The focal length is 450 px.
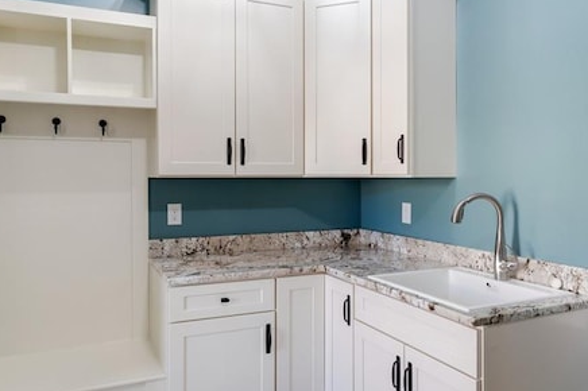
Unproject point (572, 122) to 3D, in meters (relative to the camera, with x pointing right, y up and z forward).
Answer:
(1.06, 0.28, 1.70)

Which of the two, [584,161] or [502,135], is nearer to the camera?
[584,161]

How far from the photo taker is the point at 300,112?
8.19 ft

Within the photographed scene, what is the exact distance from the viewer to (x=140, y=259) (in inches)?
98.7

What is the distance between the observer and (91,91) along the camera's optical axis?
2342mm

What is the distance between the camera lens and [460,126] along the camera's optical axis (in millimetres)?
2227

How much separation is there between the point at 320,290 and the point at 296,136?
2.77ft

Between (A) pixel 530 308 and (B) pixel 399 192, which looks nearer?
(A) pixel 530 308

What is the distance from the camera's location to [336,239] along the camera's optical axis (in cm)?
299

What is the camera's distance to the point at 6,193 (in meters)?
2.24

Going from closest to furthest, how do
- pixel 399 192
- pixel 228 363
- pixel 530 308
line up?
pixel 530 308 → pixel 228 363 → pixel 399 192

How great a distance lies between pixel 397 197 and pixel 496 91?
2.92 feet

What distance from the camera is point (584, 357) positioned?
1610 millimetres

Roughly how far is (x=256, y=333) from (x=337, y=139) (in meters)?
1.10

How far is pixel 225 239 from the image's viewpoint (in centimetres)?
266

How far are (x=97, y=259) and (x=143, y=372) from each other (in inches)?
26.6

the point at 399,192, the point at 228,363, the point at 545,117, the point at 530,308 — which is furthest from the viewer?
the point at 399,192

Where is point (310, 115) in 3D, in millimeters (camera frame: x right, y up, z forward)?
(94, 456, 2507)

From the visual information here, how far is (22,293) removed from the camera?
90.3 inches

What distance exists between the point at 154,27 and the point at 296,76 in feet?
2.58

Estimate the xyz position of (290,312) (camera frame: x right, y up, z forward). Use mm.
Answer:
(-18, -579, 2256)

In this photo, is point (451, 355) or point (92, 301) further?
point (92, 301)

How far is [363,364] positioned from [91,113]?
74.0 inches
